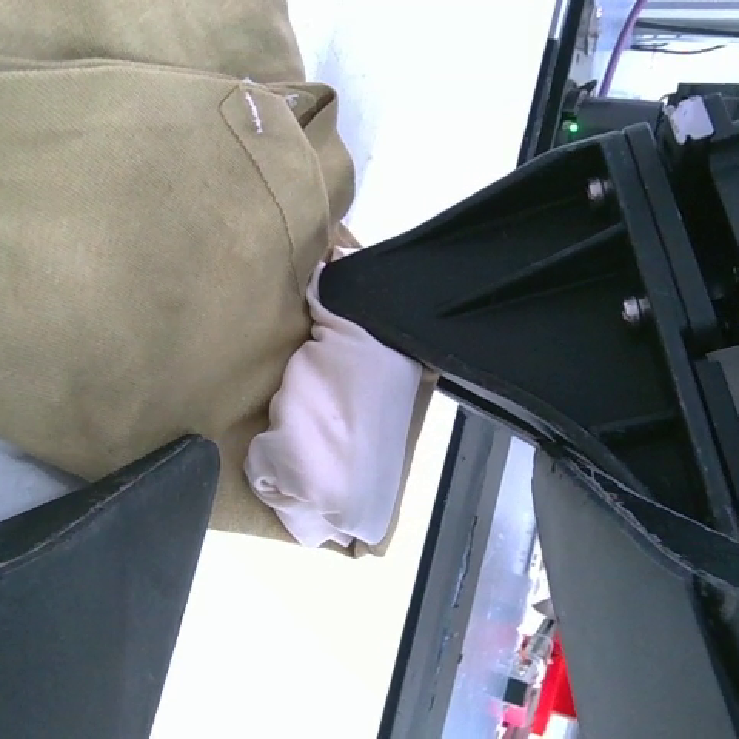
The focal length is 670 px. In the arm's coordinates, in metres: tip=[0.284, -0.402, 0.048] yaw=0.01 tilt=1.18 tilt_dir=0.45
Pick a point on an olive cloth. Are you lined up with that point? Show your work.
Olive cloth: pixel (45, 173)
Going straight down, the gripper lands at: (343, 447)
Error right in the picture: about -0.037 m
Error up in the picture: about 0.065 m
Picture right, in the arm's axes = (cos(yaw), sin(yaw)) = (cos(0.01), sin(0.01)) = (1.000, 0.010)
Picture up, in the arm's axes = (-sin(yaw), cos(yaw)) = (-0.010, 1.000)
Move = error right * picture right + error up * picture up = -0.037 * (1.000, 0.010) + 0.065 * (-0.010, 1.000) = (-0.038, 0.065) m
Goal = tip + move = (0.284, -0.402) + (-0.038, 0.065) = (0.246, -0.337) m
Length of the move = sqrt((-0.038)^2 + 0.065^2) = 0.075 m
Lined up (within 0.02 m)? 0.075 >= 0.02, so no
